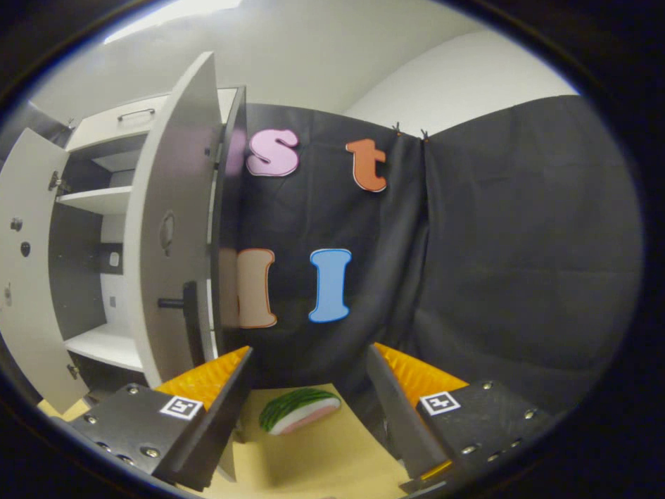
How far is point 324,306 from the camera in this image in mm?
824

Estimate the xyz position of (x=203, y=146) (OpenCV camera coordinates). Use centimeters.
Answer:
(-19.0, -18.1, 26.8)

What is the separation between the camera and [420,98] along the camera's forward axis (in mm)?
1099

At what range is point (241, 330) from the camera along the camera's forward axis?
71.2cm

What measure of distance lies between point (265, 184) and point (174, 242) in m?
0.61

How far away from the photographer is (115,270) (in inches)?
18.92

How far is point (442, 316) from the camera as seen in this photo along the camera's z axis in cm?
82.7

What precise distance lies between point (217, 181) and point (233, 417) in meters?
0.41

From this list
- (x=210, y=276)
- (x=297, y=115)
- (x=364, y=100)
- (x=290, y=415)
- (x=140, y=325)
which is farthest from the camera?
(x=364, y=100)

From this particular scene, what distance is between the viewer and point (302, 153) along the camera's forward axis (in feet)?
2.61

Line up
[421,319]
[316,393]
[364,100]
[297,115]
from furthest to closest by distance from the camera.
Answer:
[364,100], [421,319], [297,115], [316,393]

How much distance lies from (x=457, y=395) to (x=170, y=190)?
0.908ft

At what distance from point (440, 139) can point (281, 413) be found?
1.44 m

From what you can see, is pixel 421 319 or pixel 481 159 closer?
pixel 481 159

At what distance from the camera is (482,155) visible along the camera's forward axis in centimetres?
71.9

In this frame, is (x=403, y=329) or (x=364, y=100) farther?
(x=364, y=100)

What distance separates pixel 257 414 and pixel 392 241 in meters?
0.91

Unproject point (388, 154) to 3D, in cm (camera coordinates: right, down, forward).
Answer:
(27.2, -50.1, 94.7)

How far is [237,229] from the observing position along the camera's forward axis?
662 mm

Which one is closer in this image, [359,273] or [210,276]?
[210,276]

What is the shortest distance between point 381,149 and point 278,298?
851mm

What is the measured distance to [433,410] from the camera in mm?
59

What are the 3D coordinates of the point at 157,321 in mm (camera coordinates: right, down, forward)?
(-149, 71, 142)
